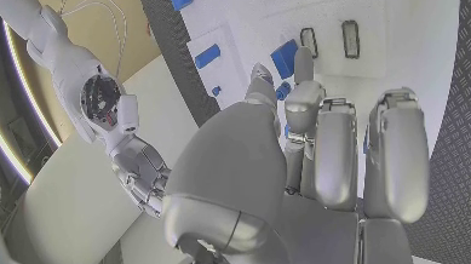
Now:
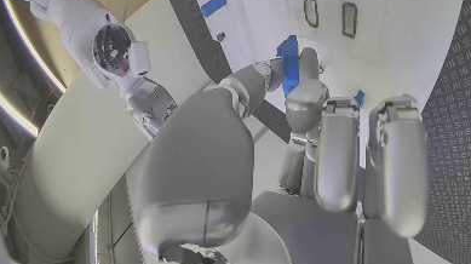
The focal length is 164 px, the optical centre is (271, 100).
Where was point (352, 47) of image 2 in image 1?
[358, 69]
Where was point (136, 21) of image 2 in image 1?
[131, 85]
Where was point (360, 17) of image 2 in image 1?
[362, 33]
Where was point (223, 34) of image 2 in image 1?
[218, 88]
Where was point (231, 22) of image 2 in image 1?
[226, 74]
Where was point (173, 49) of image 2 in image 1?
[170, 113]
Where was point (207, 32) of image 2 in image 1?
[202, 87]
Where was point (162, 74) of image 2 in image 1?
[160, 139]
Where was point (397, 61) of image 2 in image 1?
[406, 69]
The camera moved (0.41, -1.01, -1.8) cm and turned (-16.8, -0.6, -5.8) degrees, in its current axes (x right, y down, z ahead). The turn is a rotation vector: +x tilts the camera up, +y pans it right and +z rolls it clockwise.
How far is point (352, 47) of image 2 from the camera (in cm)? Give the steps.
Same point in image 1: (358, 69)
Lens distortion: too large to triangulate
Depth ≈ 12.7 cm
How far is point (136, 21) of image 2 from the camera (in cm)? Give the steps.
Same point in image 1: (131, 85)
Lens distortion: too large to triangulate
Depth ≈ 98.4 cm
